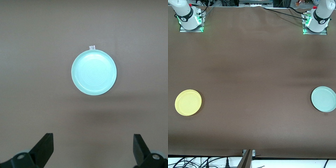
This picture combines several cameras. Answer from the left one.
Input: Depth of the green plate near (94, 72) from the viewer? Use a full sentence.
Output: The scene depth at the green plate near (94, 72) is 22.2 inches.
